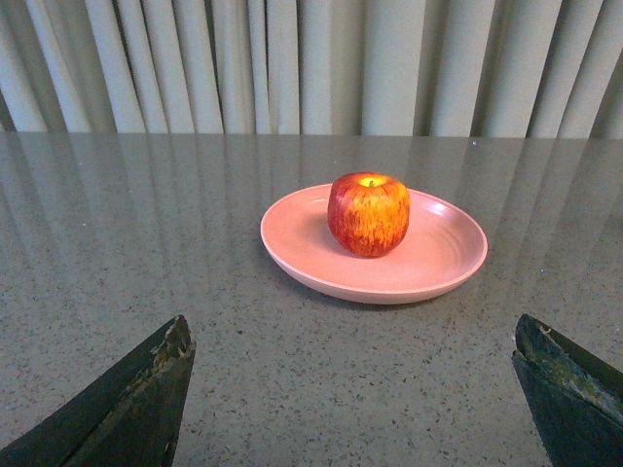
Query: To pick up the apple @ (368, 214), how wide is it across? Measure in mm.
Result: Roughly 68 millimetres.
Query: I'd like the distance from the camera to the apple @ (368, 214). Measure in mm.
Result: Roughly 308 millimetres.
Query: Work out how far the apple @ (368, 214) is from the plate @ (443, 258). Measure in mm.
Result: Roughly 84 millimetres.
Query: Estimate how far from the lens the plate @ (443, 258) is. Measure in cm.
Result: Roughly 33.8 centimetres.
